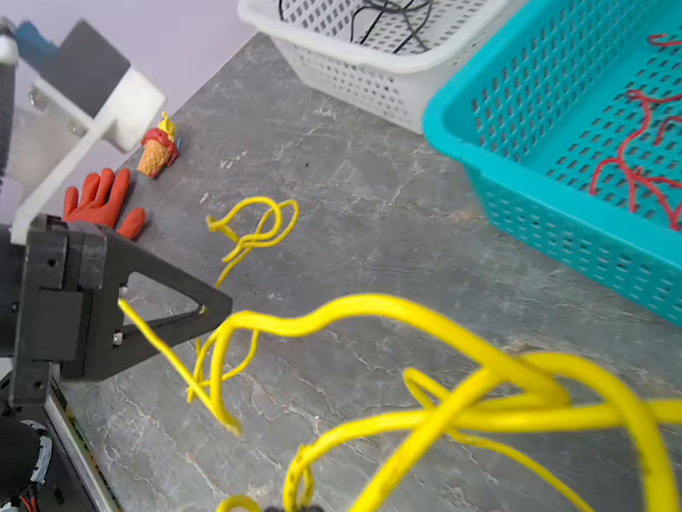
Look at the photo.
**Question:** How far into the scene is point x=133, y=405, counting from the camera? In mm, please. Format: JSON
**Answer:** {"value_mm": 354}

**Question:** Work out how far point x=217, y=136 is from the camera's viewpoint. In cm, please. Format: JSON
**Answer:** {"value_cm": 53.0}

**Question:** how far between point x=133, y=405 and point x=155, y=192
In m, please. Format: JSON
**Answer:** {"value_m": 0.248}

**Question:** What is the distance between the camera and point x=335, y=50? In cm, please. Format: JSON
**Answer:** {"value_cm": 36.4}

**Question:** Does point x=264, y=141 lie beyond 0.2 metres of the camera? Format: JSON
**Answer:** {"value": true}

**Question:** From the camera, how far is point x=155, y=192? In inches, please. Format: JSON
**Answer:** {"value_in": 19.8}

